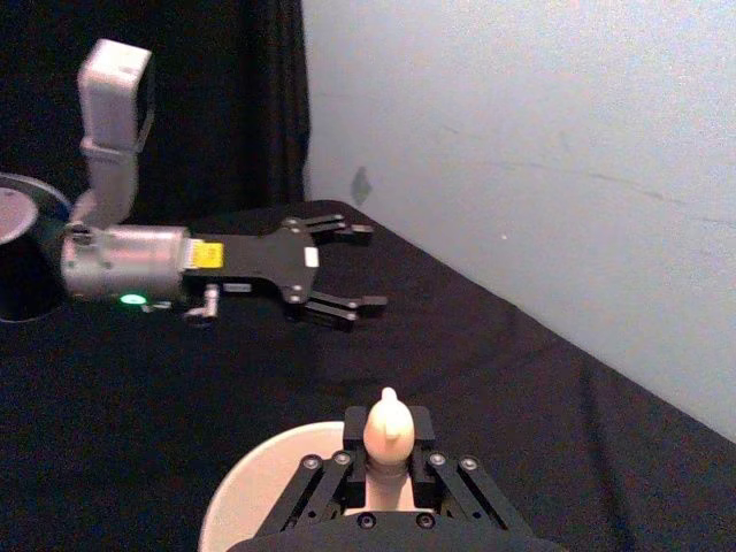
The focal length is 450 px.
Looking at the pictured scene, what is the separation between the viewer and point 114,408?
1.233 feet

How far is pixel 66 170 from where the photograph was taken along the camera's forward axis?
78.9 centimetres

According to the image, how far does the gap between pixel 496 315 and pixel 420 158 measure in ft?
0.85

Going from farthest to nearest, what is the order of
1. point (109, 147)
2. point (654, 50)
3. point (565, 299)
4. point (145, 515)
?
point (565, 299) → point (654, 50) → point (145, 515) → point (109, 147)

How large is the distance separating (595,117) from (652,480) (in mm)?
314

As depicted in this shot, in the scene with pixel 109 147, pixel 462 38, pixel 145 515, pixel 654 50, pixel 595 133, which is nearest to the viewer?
pixel 109 147

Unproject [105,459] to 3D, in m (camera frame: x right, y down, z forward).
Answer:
(-0.192, 0.135, 0.331)

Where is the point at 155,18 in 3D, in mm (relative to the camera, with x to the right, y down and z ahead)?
(-357, -439, 764)

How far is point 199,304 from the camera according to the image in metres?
0.34

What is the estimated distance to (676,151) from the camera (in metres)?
0.37

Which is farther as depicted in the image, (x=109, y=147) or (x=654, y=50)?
(x=654, y=50)

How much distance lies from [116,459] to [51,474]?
4.1 centimetres

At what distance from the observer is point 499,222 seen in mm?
553

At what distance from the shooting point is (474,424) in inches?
14.96

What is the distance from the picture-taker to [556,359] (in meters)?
0.46

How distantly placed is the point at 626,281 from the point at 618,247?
0.03 m

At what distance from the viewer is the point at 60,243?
30.4cm

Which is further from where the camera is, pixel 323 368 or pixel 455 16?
pixel 455 16

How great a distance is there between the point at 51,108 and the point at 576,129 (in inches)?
31.43

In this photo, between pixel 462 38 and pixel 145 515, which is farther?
pixel 462 38

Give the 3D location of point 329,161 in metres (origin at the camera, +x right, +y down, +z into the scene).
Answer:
(-0.071, -0.226, 0.892)

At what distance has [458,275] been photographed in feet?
2.03

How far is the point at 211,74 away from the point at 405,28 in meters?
0.41
